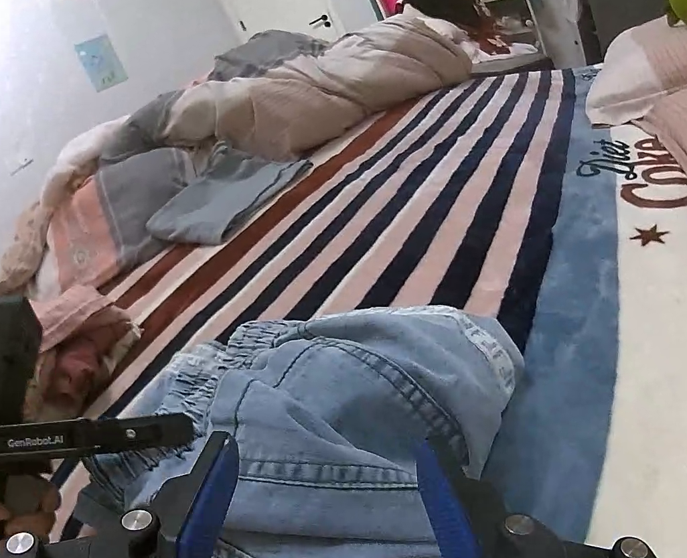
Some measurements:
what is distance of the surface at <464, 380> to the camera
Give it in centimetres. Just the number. 19.1
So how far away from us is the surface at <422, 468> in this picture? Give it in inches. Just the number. 4.2
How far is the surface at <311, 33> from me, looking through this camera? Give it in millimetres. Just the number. 2997
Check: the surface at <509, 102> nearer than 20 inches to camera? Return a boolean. false
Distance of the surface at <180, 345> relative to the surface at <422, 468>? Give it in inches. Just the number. 15.1
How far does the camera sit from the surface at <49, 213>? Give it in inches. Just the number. 30.3
